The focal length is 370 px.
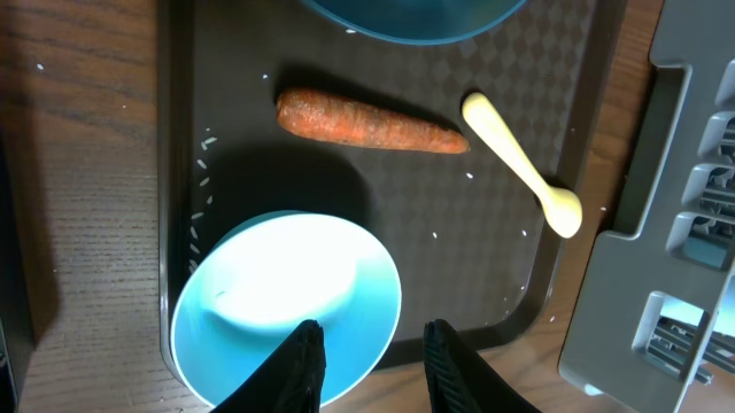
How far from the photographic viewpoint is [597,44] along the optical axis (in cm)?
29.0

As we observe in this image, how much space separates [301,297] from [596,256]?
287mm

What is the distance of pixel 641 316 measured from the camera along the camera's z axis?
323 mm

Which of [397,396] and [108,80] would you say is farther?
[397,396]

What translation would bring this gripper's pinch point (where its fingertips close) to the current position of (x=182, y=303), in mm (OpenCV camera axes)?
(-84, 10, 73)

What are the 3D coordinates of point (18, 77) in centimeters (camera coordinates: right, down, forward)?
(-15.4, -5.7, 16.2)

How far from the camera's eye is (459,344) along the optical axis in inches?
3.02

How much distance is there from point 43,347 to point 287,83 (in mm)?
190

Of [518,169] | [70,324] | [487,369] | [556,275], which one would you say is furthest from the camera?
[556,275]

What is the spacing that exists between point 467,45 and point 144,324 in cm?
26.2

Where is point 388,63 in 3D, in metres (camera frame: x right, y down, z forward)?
(0.011, -0.087, 0.225)

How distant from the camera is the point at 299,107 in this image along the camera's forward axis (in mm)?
186

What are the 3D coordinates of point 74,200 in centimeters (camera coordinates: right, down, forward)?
(-14.6, -0.3, 18.2)

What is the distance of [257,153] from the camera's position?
20.8cm

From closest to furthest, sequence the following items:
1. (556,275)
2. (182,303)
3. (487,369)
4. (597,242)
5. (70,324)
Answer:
(487,369), (182,303), (70,324), (556,275), (597,242)

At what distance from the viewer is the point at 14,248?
174mm

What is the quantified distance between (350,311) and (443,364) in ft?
0.571

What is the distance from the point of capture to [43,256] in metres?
0.183

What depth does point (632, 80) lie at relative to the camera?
32.2 cm

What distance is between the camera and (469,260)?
11.63 inches

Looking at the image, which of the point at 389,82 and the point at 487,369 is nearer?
the point at 487,369

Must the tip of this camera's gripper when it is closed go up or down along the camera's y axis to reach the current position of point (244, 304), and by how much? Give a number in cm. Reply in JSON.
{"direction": "down", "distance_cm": 2.6}

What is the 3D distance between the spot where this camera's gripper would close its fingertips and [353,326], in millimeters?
149

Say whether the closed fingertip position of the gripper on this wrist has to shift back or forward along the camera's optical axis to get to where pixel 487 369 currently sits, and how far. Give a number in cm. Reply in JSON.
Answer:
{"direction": "back", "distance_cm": 2.8}

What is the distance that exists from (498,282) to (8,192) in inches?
12.59

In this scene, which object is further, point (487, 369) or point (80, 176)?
point (80, 176)

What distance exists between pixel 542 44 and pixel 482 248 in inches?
6.22
